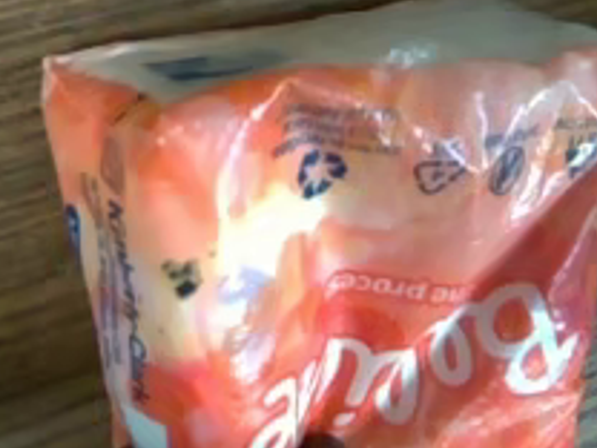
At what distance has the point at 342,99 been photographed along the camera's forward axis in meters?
0.078

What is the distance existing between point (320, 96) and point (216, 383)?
25mm

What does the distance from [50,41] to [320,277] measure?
34 millimetres

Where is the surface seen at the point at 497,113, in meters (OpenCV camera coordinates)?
(0.018, -0.010, 0.084)

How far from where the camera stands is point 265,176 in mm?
74

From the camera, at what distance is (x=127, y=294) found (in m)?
0.074

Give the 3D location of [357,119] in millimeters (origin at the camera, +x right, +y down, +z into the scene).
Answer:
(5, -9, 79)

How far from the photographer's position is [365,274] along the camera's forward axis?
0.285ft

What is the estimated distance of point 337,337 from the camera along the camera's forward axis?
0.291ft

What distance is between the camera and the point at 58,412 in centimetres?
10.3

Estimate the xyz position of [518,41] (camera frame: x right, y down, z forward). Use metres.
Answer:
(0.021, -0.018, 0.090)

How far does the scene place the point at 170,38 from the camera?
9.3cm

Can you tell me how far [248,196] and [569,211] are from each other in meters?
0.035

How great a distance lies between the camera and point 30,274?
0.095 meters

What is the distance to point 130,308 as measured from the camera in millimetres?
74
